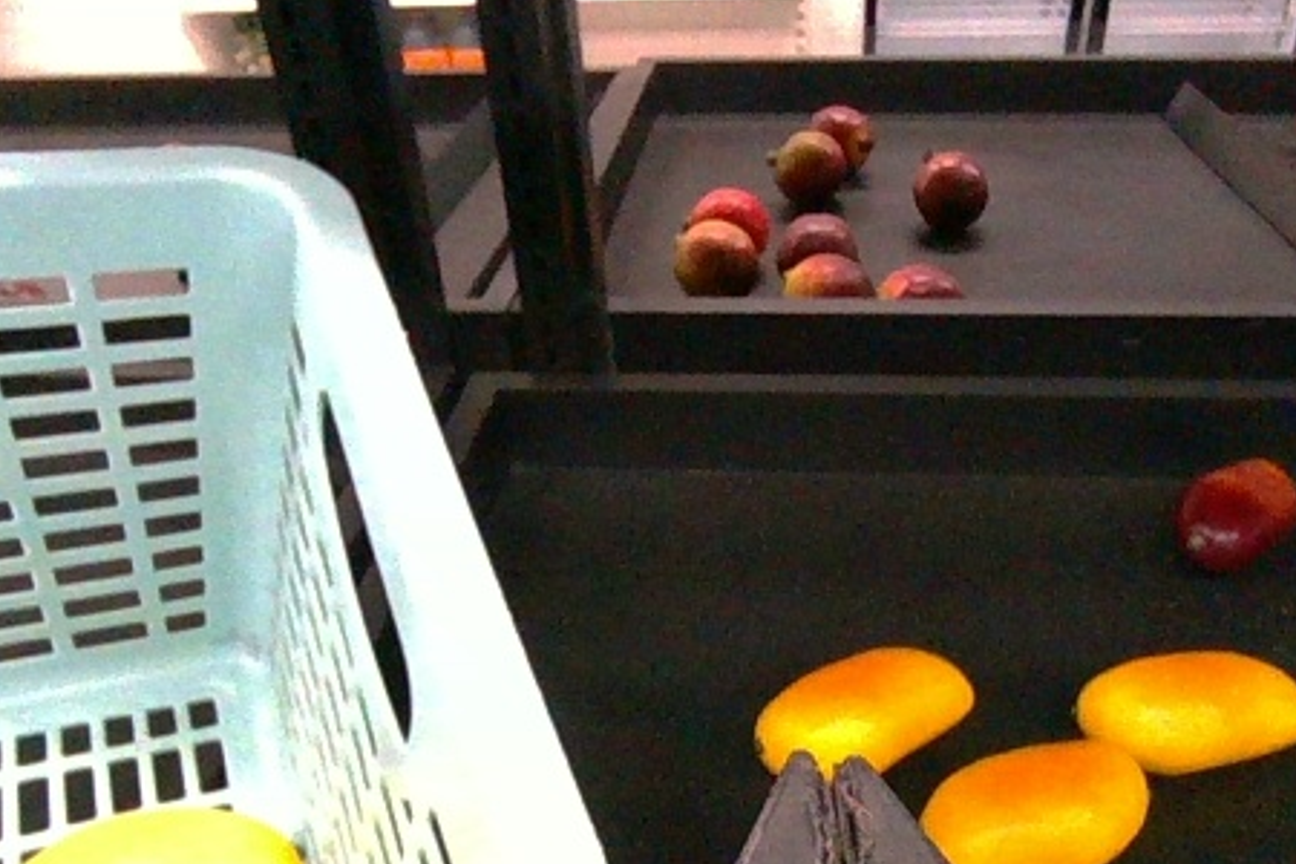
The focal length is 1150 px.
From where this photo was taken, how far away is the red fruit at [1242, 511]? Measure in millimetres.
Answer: Its depth is about 738 millimetres.
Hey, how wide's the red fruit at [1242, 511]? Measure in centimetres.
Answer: 6.4 centimetres wide.
